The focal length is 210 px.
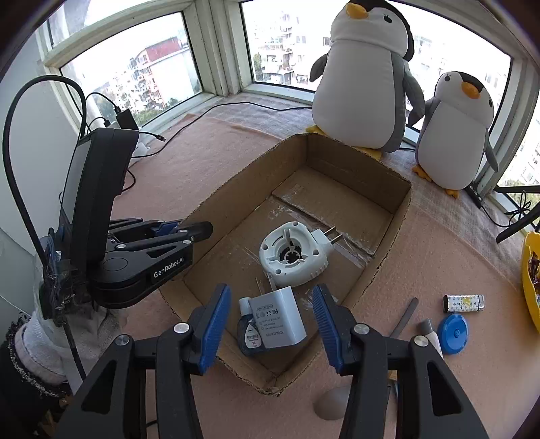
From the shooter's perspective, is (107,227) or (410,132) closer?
(107,227)

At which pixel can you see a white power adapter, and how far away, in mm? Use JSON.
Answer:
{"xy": [280, 317], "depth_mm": 161}

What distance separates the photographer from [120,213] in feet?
1.009

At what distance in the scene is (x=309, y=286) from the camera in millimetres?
211

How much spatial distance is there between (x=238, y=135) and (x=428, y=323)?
433 mm

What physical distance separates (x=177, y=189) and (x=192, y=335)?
297mm

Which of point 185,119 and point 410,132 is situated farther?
point 185,119

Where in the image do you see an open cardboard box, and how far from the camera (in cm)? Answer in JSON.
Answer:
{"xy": [354, 172], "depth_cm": 25.3}

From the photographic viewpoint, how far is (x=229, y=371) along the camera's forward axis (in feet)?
0.571

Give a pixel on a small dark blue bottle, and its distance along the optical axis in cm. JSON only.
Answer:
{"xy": [250, 333], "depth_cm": 16.9}

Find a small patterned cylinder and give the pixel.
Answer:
[464,303]

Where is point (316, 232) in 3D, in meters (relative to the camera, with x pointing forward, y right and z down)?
(0.204, 0.045, -0.002)

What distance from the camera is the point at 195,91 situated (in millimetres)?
495

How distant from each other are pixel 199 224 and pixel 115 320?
13.0 centimetres

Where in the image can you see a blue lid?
(454, 333)

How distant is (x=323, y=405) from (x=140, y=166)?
0.514m

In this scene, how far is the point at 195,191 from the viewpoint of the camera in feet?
1.008

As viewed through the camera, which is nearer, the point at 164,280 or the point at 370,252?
the point at 164,280

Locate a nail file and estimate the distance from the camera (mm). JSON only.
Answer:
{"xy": [403, 317], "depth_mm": 179}

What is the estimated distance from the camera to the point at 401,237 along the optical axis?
0.231 m

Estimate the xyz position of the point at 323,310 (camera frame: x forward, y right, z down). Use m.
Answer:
(0.088, 0.024, 0.034)

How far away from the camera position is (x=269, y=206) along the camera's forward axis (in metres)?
0.269

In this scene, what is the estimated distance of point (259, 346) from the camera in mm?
162
